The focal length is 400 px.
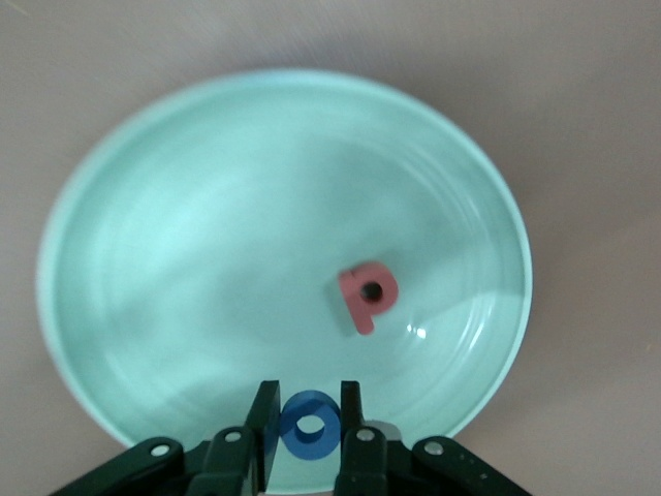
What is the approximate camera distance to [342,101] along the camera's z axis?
0.14 metres

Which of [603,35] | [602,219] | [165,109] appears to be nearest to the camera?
[165,109]

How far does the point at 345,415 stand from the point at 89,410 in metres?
0.11

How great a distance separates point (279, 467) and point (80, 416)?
104mm

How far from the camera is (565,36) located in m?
0.15

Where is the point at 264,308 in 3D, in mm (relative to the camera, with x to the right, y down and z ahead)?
(-31, 25, 180)

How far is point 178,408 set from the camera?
0.619 ft

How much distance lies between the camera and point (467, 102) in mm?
160

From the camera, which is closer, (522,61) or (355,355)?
(522,61)

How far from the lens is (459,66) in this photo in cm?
15.4

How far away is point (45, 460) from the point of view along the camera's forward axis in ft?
0.68

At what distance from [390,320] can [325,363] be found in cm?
3.8

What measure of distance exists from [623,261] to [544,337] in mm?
53

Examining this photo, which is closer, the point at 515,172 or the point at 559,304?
the point at 515,172

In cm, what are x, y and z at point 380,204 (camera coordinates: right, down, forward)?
(1.9, -2.0, 16.6)

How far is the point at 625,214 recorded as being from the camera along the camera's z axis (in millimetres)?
187

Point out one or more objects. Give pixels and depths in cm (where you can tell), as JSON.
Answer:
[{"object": "small blue ring letter", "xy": [310, 425]}, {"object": "round pale green plate", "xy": [155, 259], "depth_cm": 16.4}, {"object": "little red letter", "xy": [366, 297], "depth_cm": 18.0}]

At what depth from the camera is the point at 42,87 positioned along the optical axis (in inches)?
5.61
